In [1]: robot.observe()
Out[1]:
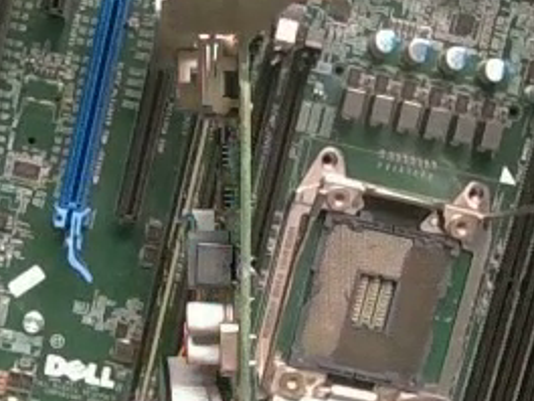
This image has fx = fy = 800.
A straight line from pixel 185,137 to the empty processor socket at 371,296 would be 9.1 centimeters long.
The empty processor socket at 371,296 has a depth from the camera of 30.3 centimeters.
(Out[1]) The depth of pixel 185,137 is 28.7 centimeters.
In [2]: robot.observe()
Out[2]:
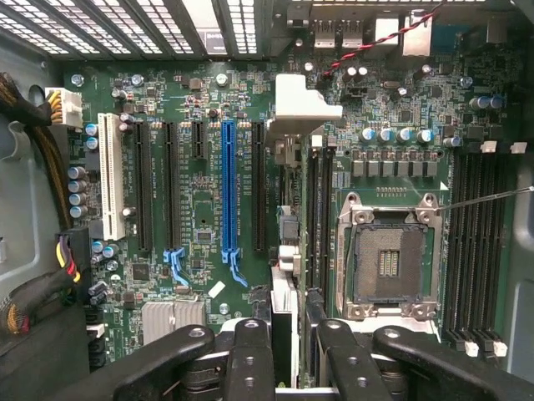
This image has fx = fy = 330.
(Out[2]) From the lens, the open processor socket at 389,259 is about 24.0 centimeters away.
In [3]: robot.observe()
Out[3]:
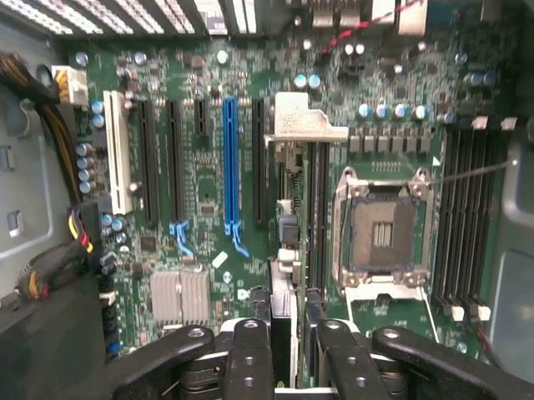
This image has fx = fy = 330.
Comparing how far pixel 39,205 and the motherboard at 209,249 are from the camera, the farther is the motherboard at 209,249.
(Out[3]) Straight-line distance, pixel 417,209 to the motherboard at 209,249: 16.3 centimeters.
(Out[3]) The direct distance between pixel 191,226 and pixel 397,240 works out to 16.0 centimeters.
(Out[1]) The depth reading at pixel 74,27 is 27.8 centimeters.
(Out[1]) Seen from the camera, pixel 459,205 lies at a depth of 30.5 centimeters.
